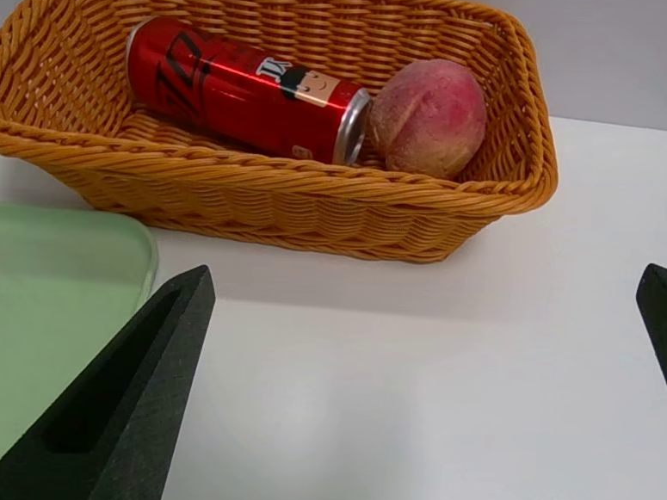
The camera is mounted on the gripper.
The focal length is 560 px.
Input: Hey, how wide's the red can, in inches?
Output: Roughly 2.2 in
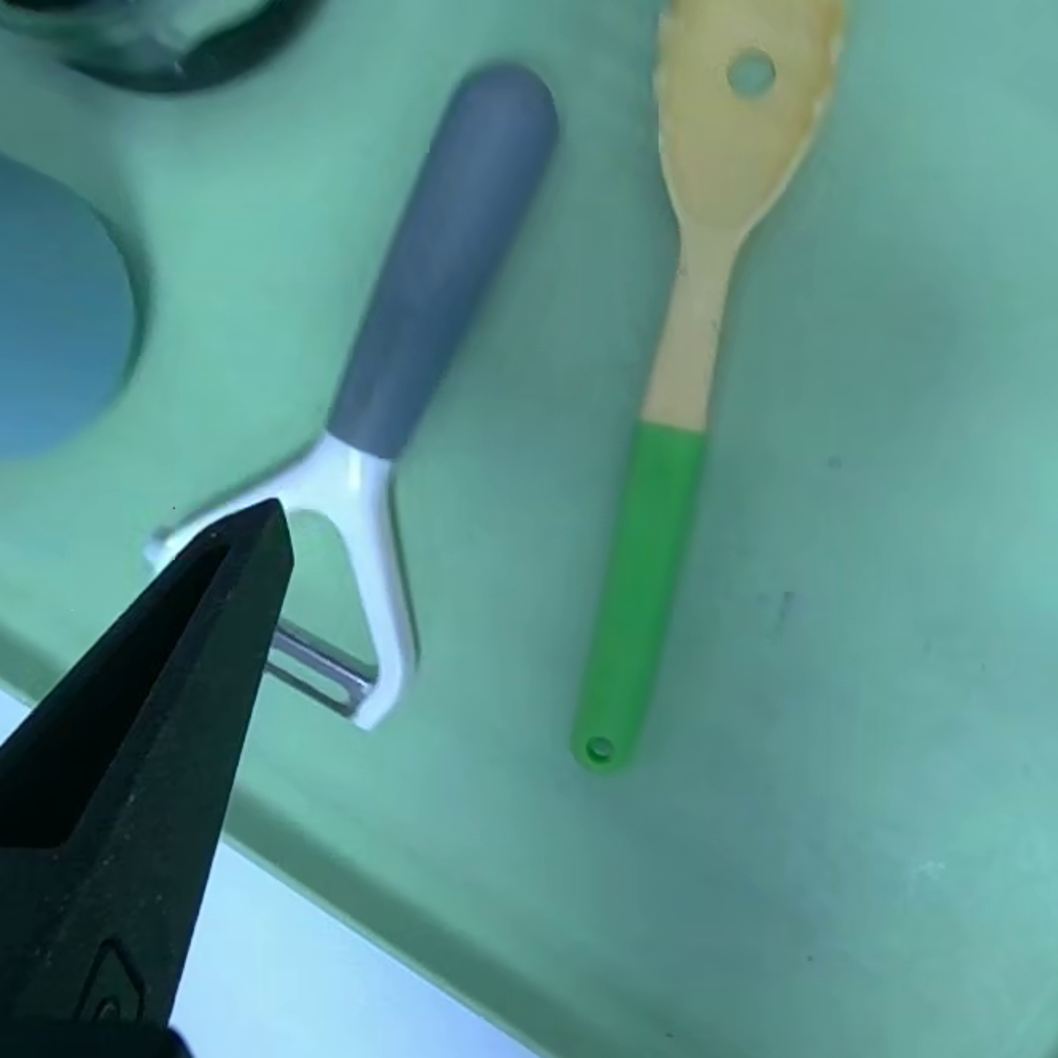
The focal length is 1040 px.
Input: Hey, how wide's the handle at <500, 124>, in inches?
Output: Roughly 0.8 in
